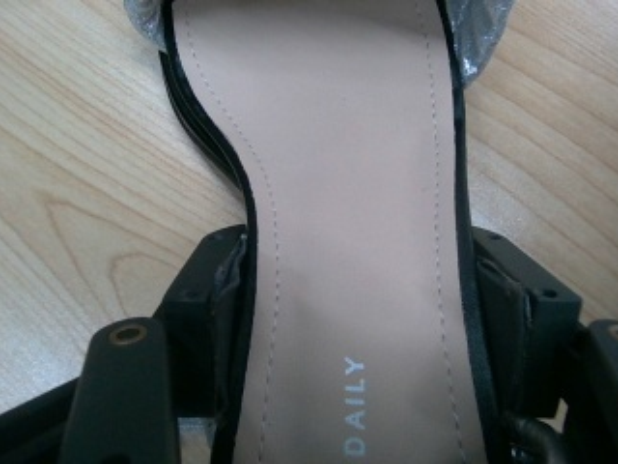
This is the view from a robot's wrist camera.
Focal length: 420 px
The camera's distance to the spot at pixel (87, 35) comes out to 5.4 inches.
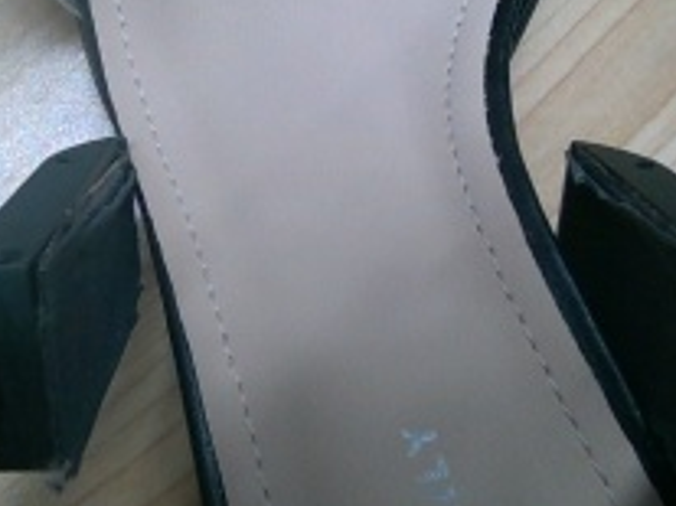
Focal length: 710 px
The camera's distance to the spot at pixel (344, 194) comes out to 3.4 inches.
